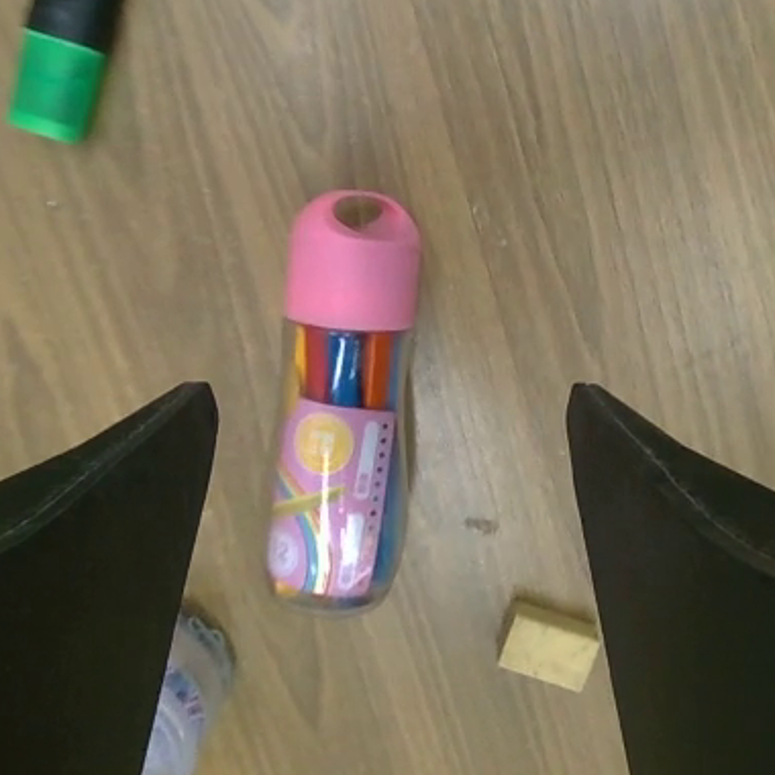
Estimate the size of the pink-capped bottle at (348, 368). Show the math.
Physical span: about 13.1 cm
Endpoints: (331, 610), (361, 193)
Apparent span = sqrt((361 - 331)^2 + (610 - 193)^2) = 418 px
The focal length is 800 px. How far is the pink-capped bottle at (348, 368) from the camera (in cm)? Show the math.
Depth = focal length * physical span / apparent span = 800 * 13.1 / 418 = 25.1 cm
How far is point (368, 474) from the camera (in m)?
0.249
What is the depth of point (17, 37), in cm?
27.4
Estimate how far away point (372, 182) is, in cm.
27.4
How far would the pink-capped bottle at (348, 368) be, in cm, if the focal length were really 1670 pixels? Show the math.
Depth = focal length * physical span / apparent span = 1670 * 13.1 / 418 = 52.3 cm
